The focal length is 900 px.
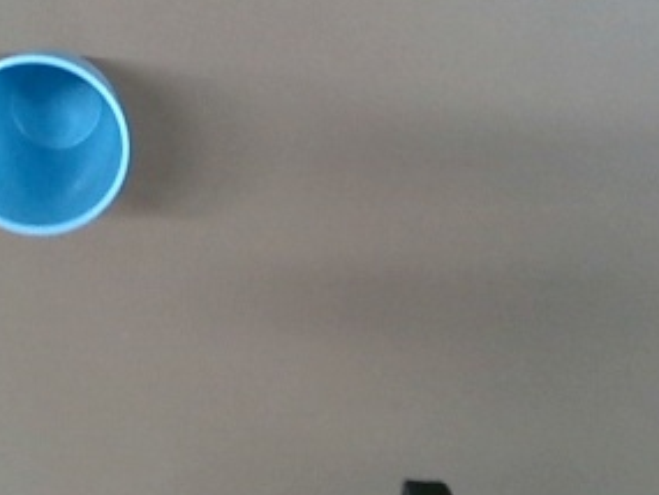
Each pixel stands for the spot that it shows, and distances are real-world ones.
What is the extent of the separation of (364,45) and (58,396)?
26.6cm

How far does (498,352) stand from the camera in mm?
552

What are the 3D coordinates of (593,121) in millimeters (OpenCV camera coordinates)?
(144, -71, 513)

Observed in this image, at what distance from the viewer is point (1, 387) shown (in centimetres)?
50.7

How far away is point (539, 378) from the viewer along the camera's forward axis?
56.2 centimetres

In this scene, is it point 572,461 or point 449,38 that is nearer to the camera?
point 449,38

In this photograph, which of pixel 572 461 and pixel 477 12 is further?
pixel 572 461

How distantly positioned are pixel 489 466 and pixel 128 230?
0.871 feet

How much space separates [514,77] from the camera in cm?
49.7

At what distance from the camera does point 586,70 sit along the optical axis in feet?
1.65

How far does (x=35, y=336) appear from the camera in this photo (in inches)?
19.70

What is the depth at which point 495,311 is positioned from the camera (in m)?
0.54

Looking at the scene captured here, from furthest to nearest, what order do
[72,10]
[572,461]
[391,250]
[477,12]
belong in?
[572,461]
[391,250]
[477,12]
[72,10]

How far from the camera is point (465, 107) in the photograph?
19.61 inches

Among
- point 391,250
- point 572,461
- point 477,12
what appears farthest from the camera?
point 572,461

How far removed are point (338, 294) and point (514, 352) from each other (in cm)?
11.3

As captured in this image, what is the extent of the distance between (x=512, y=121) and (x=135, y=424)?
0.28 meters

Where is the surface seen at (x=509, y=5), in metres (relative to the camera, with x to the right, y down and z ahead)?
(0.095, -0.129, 0.483)

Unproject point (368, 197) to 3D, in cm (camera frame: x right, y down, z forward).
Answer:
(2.1, -2.8, 50.6)

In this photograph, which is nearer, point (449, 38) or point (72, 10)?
point (72, 10)

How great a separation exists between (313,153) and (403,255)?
8.0cm

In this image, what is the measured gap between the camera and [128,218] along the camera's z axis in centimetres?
48.7

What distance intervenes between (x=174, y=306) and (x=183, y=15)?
0.16 meters
